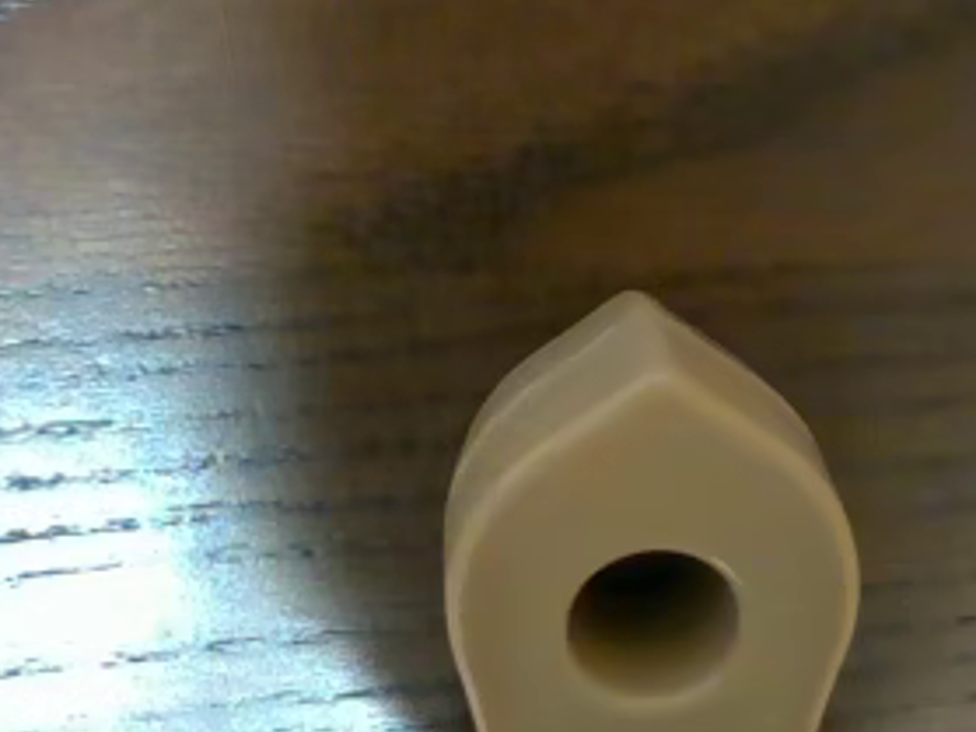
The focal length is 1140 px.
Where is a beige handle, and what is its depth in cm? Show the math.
Pixel: (652, 677)
Opposite edges: (474, 705), (823, 705)
Size in the image = 823 - 474 = 349 px
Real size ≈ 2.3 cm
Distance = focal length * real size / size in the image = 1140 * 2.3 / 349 = 7.5 cm
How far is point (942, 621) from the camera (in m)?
0.087
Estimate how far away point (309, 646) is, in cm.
8.6
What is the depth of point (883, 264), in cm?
7.5
